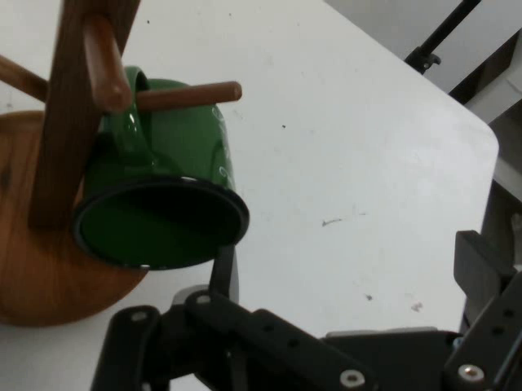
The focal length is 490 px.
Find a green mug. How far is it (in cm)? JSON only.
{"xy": [160, 207], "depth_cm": 30.6}
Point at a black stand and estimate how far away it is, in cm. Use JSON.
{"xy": [421, 59], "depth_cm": 73.0}
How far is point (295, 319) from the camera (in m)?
0.376
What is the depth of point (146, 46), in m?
0.438
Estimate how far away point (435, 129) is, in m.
0.562
